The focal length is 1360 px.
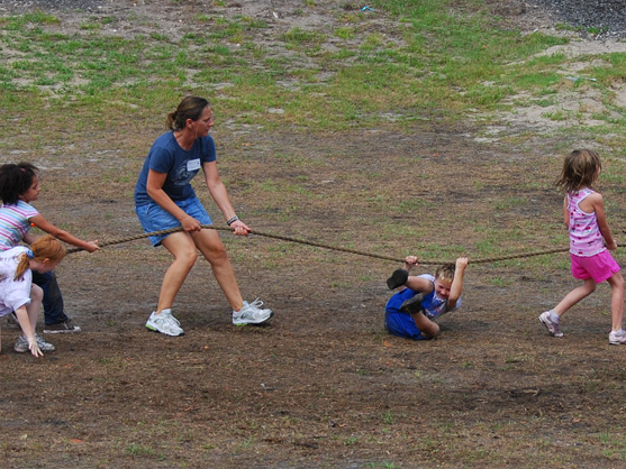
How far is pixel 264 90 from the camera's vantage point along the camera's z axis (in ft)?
57.6

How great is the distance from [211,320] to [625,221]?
456 cm

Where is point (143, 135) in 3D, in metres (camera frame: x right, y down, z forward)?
(-1.95, -1.15, 15.95)

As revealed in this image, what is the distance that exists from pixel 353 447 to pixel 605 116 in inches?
408

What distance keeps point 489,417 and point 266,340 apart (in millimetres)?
2057

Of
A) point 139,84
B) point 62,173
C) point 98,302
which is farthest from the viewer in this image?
point 139,84

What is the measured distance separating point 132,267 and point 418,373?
3.68 meters

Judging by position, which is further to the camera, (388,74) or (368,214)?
(388,74)

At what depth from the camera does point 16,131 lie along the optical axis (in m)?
16.0

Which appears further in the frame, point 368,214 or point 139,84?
point 139,84

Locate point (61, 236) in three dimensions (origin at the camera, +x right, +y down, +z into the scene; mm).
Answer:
(-1534, 12, 8485)

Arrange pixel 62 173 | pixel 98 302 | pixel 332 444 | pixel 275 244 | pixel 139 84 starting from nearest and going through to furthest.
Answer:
pixel 332 444 → pixel 98 302 → pixel 275 244 → pixel 62 173 → pixel 139 84

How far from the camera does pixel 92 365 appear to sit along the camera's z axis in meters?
8.29

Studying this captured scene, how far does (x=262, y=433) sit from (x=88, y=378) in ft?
4.68

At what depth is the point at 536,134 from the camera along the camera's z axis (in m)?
15.8

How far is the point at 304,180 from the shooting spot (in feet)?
46.1

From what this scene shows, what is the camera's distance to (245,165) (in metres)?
14.7

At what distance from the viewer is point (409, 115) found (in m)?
16.8

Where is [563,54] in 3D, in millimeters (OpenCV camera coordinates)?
(3424, -2469, 18449)

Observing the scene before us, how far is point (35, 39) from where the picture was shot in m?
18.9

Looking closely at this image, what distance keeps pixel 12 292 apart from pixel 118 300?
1747mm

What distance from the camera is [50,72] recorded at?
17919 mm

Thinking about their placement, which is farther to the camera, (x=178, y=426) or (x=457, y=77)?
(x=457, y=77)
